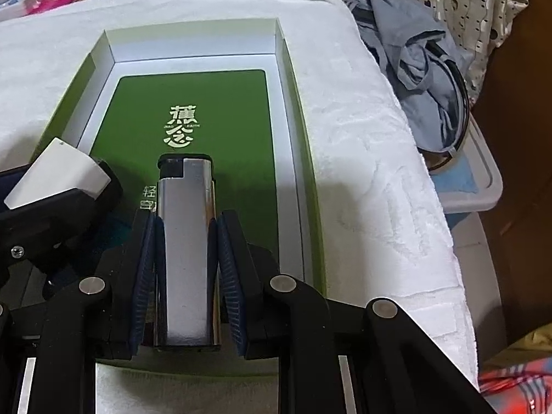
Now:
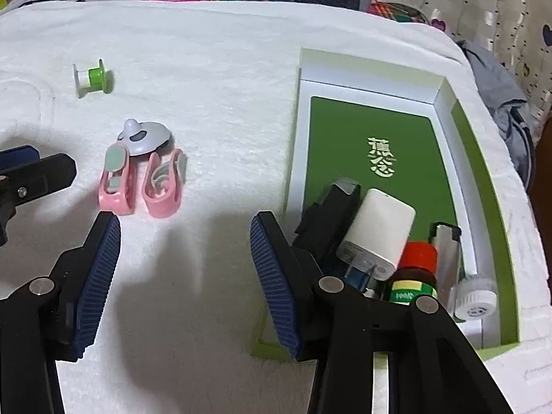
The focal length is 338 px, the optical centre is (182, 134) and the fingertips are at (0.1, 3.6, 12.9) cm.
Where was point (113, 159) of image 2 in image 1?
out of view
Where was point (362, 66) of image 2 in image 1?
[184, 31]
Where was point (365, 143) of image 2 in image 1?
[166, 114]
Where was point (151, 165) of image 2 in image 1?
out of view
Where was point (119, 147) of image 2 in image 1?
out of view
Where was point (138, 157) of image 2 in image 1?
out of view
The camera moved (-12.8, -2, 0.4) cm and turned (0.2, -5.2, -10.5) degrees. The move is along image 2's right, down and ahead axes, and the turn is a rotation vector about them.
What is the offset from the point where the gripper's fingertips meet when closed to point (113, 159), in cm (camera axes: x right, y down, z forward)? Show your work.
In image 1: out of view, so can't triangulate
Estimated depth ≈ 22.3 cm
Right of the camera = (x − centre x) × depth / focal length = (113 − 182) × 22.3 / 338 = -4.6 cm
Down from the camera = (y − centre y) × depth / focal length = (159 − 134) × 22.3 / 338 = 1.6 cm
Offset = (right, down, depth) − fingertips = (-4.6, 1.6, 22.3) − (0.1, 3.6, 12.9) = (-4.7, -2.0, 9.4) cm
Between the fingers? no
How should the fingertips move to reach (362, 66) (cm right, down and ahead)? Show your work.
In image 1: (184, 31)
Lens distortion: too large to triangulate
Estimated depth ≈ 26.5 cm
Right of the camera ≈ 16.0 cm
Down from the camera ≈ -6.1 cm
Offset = (right, down, depth) − fingertips = (16.0, -6.1, 26.5) − (0.1, 3.6, 12.9) = (15.9, -9.7, 13.6) cm
Between the fingers? no
